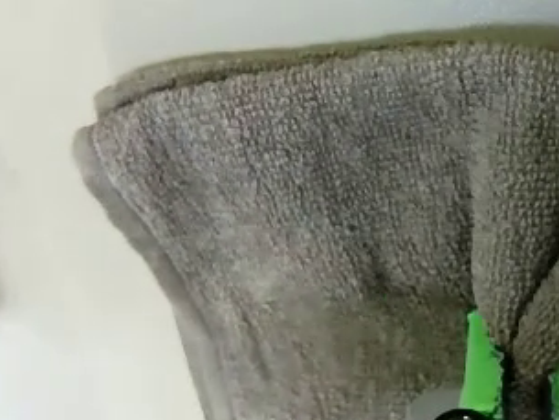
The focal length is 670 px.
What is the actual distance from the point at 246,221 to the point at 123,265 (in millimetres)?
57

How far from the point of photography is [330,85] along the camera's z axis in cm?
13.5

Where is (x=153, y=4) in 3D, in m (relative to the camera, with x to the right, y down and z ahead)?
(-0.031, -0.048, 0.154)

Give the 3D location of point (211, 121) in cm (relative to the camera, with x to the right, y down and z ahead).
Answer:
(-1.5, -1.9, 14.6)

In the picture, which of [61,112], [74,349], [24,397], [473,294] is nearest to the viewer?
[473,294]

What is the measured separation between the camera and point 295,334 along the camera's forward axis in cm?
16.7

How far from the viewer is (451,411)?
0.103 m

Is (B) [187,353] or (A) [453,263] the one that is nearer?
(A) [453,263]

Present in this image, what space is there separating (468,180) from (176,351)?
0.363 feet

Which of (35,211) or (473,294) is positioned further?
(35,211)

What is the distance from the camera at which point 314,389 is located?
0.565 feet

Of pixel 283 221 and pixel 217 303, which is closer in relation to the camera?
pixel 283 221

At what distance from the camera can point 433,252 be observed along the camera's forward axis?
0.468 ft

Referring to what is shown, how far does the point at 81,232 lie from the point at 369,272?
92mm

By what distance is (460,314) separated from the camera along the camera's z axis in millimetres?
147

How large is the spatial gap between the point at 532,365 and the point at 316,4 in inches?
3.41

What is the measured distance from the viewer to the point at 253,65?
145mm

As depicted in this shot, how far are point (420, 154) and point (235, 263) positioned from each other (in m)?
0.055

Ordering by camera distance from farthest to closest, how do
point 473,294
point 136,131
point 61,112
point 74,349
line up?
point 74,349, point 61,112, point 136,131, point 473,294

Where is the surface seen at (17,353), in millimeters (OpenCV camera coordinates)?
(-101, 55, 240)

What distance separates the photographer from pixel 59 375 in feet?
0.768

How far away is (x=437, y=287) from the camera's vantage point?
146 millimetres

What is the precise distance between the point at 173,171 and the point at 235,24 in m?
0.036
